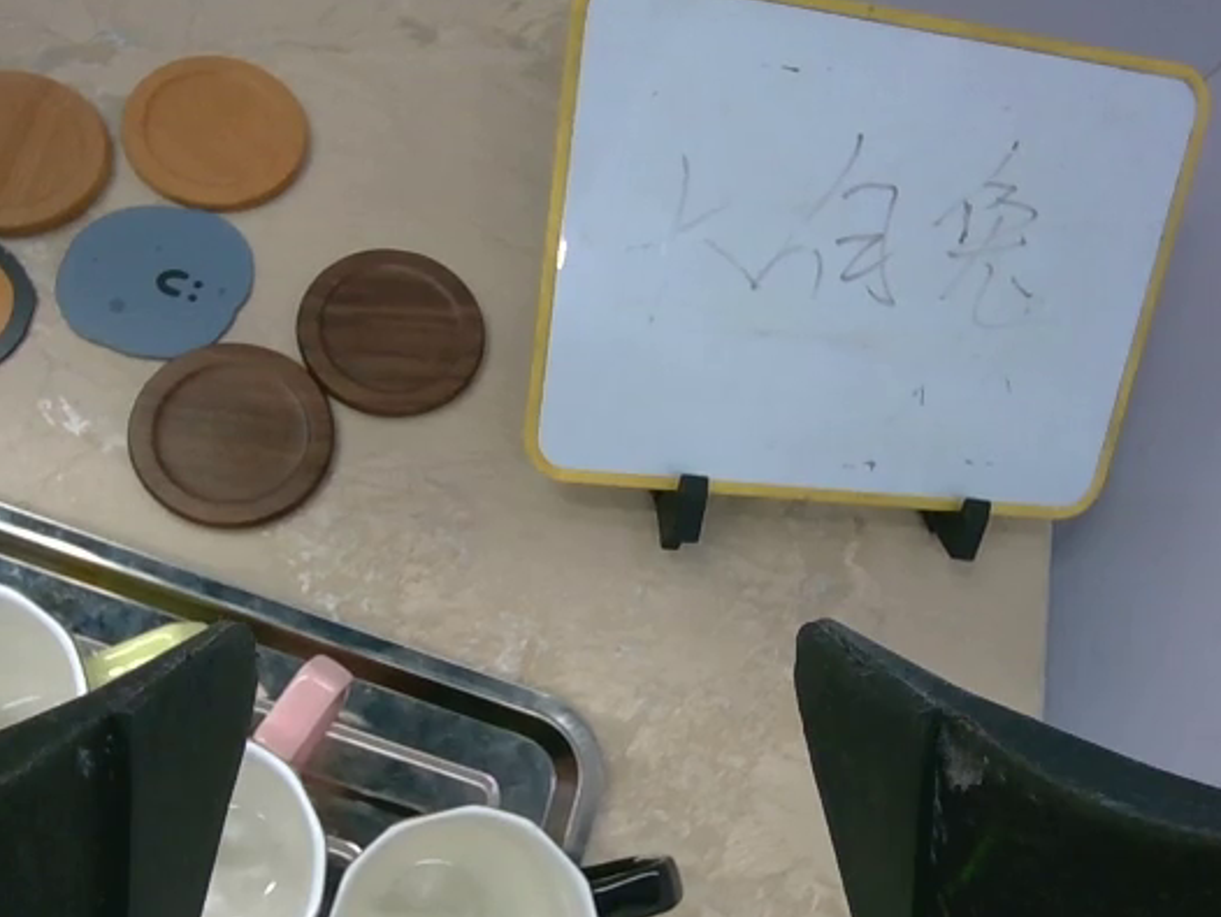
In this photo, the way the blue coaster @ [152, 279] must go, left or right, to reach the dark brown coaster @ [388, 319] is right.
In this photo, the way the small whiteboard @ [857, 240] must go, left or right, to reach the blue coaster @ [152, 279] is left.
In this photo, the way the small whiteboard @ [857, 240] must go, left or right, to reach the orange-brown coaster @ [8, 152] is left.
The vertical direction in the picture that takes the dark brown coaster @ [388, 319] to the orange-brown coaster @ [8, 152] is up.
